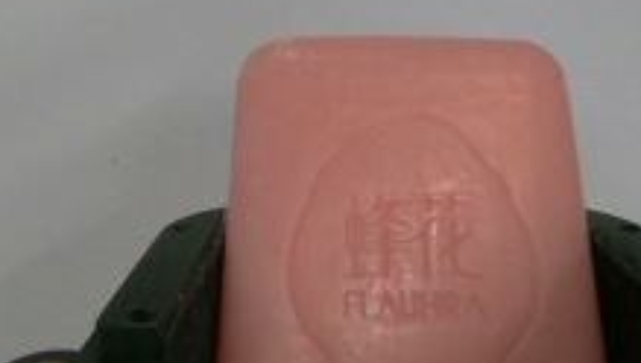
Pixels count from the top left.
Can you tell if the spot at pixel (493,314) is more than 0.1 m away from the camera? no
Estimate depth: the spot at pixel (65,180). about 0.141 m
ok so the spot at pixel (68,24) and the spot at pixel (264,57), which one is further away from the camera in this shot the spot at pixel (68,24)
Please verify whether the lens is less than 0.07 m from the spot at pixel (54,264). no
